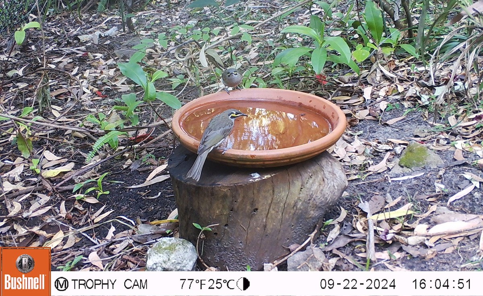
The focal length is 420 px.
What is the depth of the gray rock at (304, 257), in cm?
275.8
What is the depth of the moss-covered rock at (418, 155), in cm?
353.7
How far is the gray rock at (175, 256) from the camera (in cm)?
276.6
